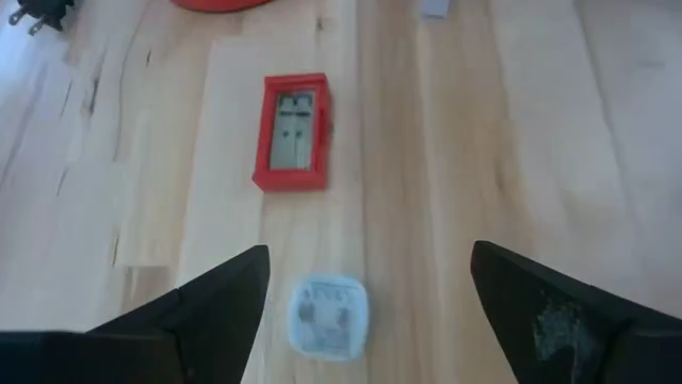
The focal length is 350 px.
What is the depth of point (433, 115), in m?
0.185
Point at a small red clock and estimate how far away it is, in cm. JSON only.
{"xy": [292, 130], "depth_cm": 18.2}
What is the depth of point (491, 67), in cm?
18.8
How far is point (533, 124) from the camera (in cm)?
17.5
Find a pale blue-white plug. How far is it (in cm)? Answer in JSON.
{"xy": [327, 314], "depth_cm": 12.8}
